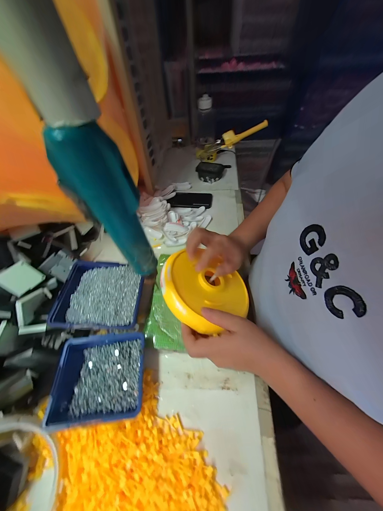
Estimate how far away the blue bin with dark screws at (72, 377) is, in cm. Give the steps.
Edges: (52, 387), (142, 386)
Real span across the view ≈ 15.8 cm
Span in the image = √((142 - 52)² + (387 - 386)²) = 90 px
Focal length ≈ 160 px
Depth = focal length × real span / span in the image = 160 × 15.8 / 90 = 28.1 cm
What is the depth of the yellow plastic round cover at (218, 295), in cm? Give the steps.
Edges: (161, 291), (247, 291)
Real span across the view ≈ 16.6 cm
Span in the image = 247 - 161 = 86 px
Depth = focal length × real span / span in the image = 160 × 16.6 / 86 = 30.9 cm
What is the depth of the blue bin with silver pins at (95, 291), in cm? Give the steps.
Edges: (58, 295), (141, 295)
Real span across the view ≈ 18.5 cm
Span in the image = 141 - 58 = 83 px
Depth = focal length × real span / span in the image = 160 × 18.5 / 83 = 35.7 cm
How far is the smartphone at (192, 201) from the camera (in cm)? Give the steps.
Edges: (166, 200), (212, 201)
Real span across the view ≈ 16.3 cm
Span in the image = √((212 - 166)² + (201 - 200)²) = 46 px
Depth = focal length × real span / span in the image = 160 × 16.3 / 46 = 56.7 cm
